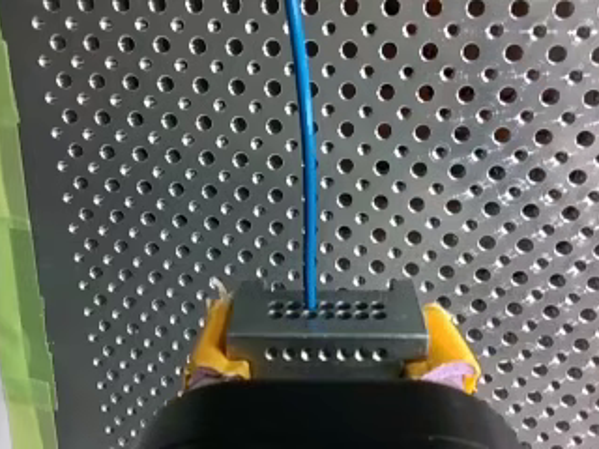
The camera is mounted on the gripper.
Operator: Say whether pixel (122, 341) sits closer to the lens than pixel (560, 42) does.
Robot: nope
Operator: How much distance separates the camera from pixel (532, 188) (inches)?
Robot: approx. 11.7 inches
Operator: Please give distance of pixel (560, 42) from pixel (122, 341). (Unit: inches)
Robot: approx. 12.7 inches
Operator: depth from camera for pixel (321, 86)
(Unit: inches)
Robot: approx. 11.7 inches
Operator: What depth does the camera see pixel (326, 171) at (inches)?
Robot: approx. 12.4 inches
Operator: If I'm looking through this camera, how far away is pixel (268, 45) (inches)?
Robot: approx. 11.7 inches
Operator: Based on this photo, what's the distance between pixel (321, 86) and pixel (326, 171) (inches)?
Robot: approx. 1.8 inches
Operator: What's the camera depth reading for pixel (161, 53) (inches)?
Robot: approx. 12.1 inches
